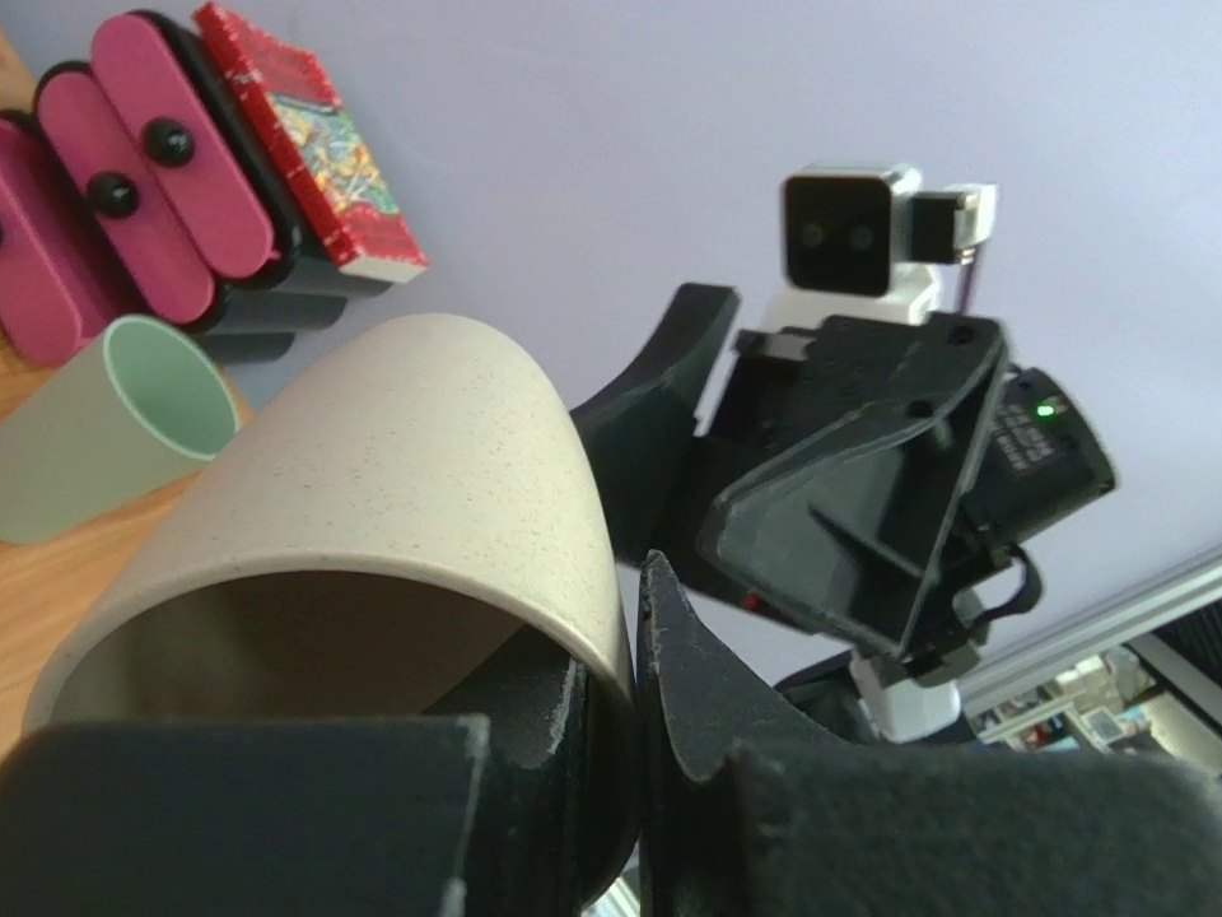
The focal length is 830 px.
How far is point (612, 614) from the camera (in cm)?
10.7
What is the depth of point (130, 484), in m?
0.436
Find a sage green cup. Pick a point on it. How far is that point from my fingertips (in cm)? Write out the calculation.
Where the fingertips would meet: pixel (617, 572), depth ~ 14.9 cm
Sage green cup: pixel (131, 418), depth ~ 40.2 cm
Ahead = object depth - fingertip depth = 40.2 - 14.9 = 25.3 cm
Right of the fingertips ~ -23.9 cm
Down from the fingertips ~ -4.2 cm
Total distance = sqrt(ahead**2 + right**2 + down**2) = sqrt(25.3**2 + (-23.9)**2 + (-4.2)**2) = 35.1 cm
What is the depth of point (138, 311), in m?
0.565
